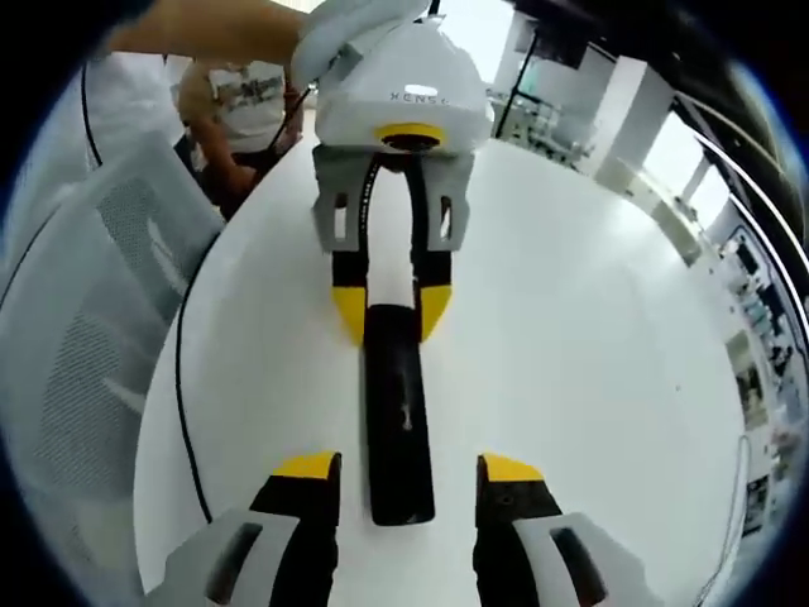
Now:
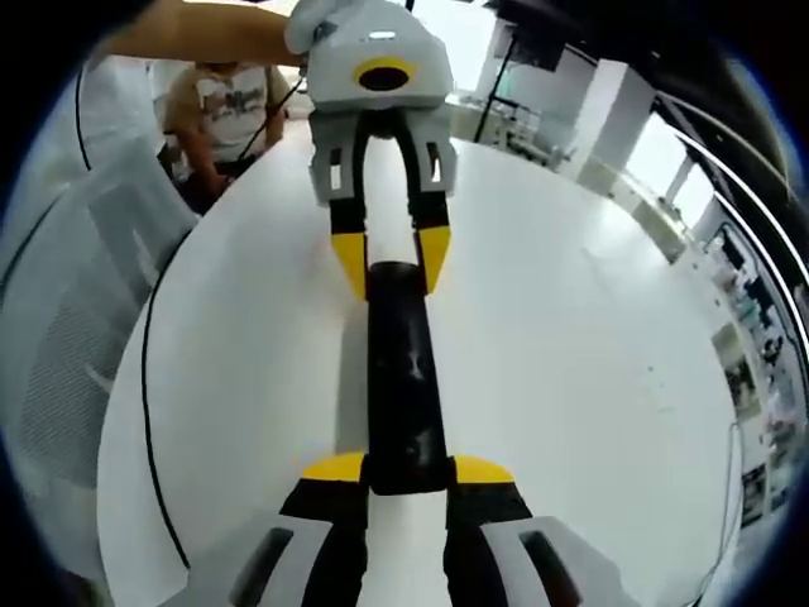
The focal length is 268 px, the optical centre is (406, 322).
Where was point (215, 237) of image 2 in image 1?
[247, 244]
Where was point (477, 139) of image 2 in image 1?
[498, 133]
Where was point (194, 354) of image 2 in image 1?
[238, 387]
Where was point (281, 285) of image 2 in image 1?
[333, 307]
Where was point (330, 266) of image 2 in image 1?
[386, 285]
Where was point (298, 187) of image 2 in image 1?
hidden
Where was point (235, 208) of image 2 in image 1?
[267, 210]
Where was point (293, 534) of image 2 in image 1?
on the gripper
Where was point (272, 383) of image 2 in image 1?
[336, 422]
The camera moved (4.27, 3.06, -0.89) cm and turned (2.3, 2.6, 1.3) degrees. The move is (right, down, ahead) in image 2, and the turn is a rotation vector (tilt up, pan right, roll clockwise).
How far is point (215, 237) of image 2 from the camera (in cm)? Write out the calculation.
Match in image 1: (247, 244)
Lens distortion: too large to triangulate
Estimated depth: about 23.8 cm
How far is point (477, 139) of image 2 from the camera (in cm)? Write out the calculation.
Match in image 1: (498, 133)
Lens distortion: too large to triangulate
Estimated depth: about 146.8 cm
